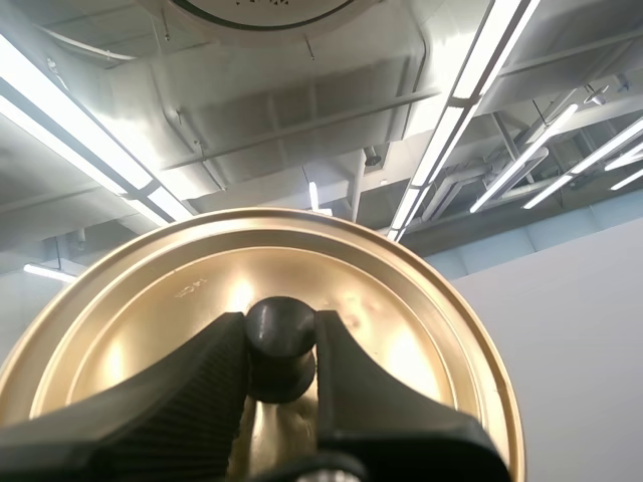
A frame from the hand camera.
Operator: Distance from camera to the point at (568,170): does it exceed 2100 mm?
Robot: Yes.
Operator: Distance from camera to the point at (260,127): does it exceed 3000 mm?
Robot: No.
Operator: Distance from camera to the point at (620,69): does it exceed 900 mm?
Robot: Yes.
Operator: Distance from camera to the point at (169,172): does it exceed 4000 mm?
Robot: No.
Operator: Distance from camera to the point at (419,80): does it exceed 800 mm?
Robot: Yes.
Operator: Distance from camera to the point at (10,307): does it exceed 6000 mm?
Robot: No.
